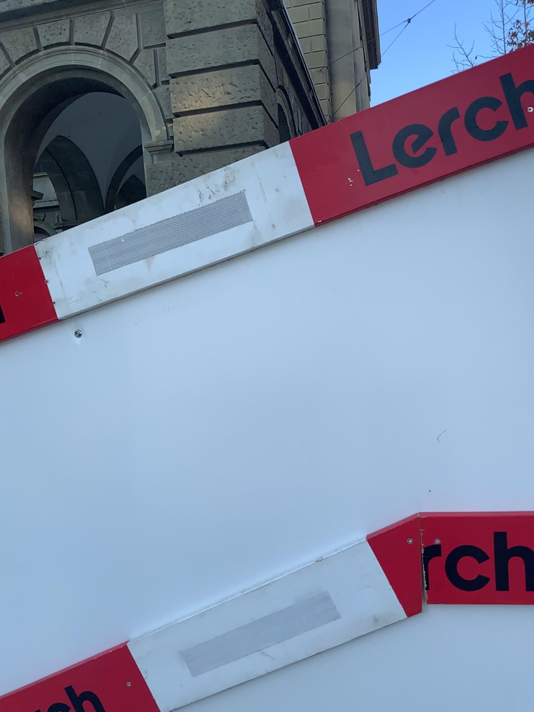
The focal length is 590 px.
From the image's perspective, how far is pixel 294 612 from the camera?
1021 mm

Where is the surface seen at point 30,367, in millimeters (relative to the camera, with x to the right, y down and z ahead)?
(-450, 36, 1132)

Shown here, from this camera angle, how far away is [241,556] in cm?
107

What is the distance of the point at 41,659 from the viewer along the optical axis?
117 centimetres

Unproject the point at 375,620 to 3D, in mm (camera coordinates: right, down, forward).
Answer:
(187, 463, 1007)

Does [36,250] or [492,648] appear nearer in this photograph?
[492,648]

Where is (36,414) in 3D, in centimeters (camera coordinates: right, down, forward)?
(-44, 13, 114)

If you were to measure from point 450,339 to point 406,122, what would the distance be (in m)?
0.36

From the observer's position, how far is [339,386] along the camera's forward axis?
39.8 inches

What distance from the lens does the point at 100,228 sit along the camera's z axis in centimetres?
108

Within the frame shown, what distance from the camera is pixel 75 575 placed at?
1.14 meters

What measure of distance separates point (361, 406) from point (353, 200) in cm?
34

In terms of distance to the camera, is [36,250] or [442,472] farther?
[36,250]

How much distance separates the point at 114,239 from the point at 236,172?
0.82 ft

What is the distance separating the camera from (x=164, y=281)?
41.8 inches

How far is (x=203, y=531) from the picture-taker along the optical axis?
3.53ft

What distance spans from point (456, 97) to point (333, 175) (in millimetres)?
221

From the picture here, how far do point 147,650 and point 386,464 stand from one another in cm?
57

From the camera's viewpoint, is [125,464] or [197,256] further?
[125,464]

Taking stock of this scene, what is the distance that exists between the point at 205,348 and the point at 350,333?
258 millimetres

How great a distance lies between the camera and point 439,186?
0.96 m
